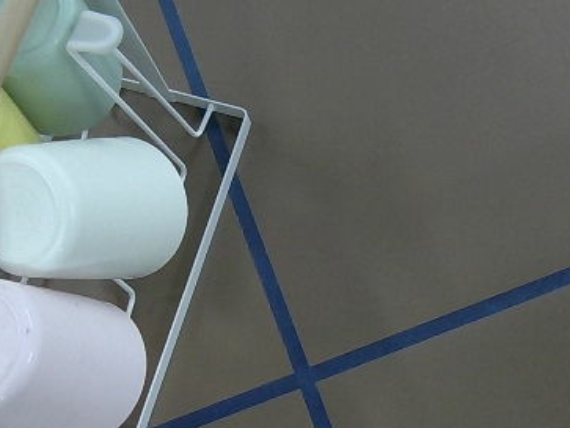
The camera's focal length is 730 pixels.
Operator: Quick one: the cup rack at (208, 248) nearer the lens than the spot at (91, 330)? True or false?
Robot: false
Operator: Could you estimate how far the spot at (96, 425) is from the camera? Reply in plain English.
Robot: Approximately 34.4 cm.
Operator: Guess how far the spot at (68, 177) is from the lens. Reply in plain English.
Robot: Depth: 32.0 cm.
